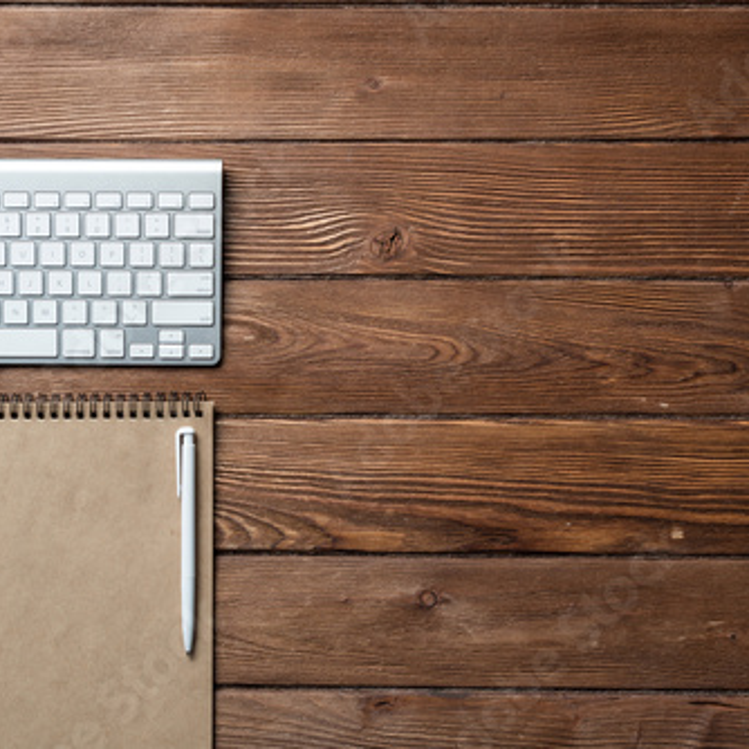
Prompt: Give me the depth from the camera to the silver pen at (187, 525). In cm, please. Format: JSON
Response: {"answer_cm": 67.0}

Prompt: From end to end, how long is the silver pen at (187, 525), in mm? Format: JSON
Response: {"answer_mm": 142}

